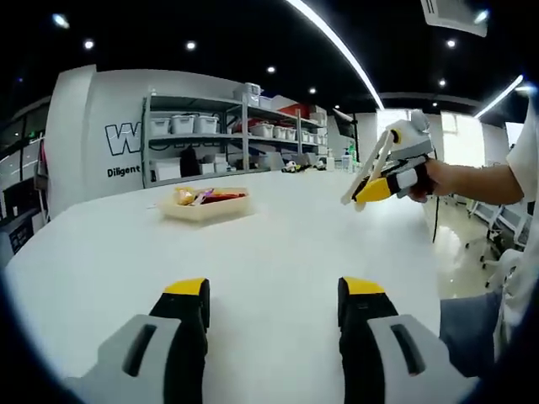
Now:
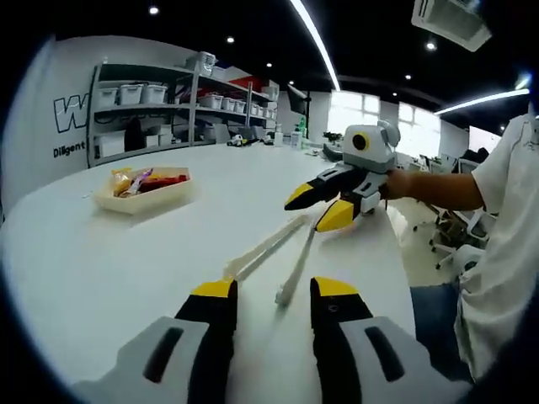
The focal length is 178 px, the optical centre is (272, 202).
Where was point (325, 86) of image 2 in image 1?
[369, 106]
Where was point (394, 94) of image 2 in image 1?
[434, 104]
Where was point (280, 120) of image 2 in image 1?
[330, 145]
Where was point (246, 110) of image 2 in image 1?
[297, 137]
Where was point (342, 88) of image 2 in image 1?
[385, 106]
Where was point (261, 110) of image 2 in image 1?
[312, 137]
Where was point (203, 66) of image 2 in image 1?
[250, 96]
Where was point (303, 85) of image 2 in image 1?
[348, 108]
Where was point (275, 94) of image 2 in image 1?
[324, 120]
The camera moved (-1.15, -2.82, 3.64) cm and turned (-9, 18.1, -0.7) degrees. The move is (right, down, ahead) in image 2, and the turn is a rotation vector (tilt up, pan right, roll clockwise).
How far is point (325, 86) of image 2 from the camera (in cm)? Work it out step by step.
Match in image 1: (369, 106)
Lens distortion: too large to triangulate
Estimated depth ≈ 457.9 cm
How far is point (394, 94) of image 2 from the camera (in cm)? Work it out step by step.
Match in image 1: (434, 104)
Lens distortion: too large to triangulate
Estimated depth ≈ 355.9 cm
